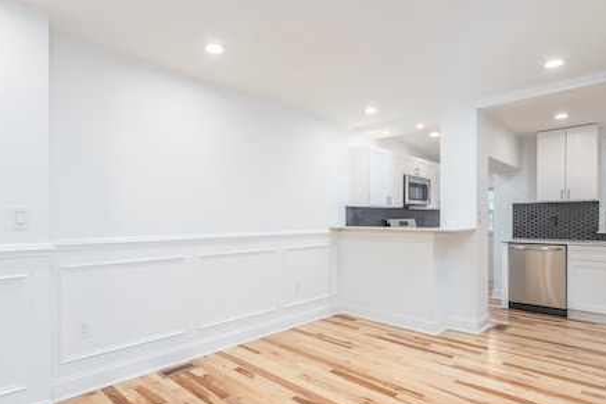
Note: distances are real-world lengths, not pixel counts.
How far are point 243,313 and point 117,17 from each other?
2.49m

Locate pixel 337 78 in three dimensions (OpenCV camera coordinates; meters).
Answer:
(0.29, -1.03, 3.27)

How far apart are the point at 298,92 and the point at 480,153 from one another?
1.94m

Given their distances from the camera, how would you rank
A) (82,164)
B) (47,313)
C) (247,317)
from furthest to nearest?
(247,317), (82,164), (47,313)

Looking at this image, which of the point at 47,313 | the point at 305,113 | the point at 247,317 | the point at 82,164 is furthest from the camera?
the point at 305,113

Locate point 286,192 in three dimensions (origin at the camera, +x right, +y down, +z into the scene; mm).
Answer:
(-177, -90, 4008)

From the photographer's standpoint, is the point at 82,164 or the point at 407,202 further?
the point at 407,202

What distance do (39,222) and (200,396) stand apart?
1.43 metres

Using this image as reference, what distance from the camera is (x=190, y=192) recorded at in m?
3.15

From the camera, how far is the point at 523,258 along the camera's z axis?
15.2 ft

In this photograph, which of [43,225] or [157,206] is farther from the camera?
[157,206]

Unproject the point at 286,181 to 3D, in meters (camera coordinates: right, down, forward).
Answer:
(-0.18, -0.21, 4.02)

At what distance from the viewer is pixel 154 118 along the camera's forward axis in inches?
116

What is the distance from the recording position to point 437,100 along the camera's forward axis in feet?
12.6

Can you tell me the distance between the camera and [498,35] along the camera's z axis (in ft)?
8.29

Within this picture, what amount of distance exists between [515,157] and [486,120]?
50.8 inches

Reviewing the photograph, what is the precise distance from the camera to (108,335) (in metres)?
2.58

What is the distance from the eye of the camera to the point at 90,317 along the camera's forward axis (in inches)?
98.8

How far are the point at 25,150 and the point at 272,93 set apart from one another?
2122 mm

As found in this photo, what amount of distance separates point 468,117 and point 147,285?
3.39 m

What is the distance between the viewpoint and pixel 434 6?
7.23 feet

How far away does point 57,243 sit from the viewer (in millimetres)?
2372

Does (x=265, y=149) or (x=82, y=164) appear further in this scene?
(x=265, y=149)
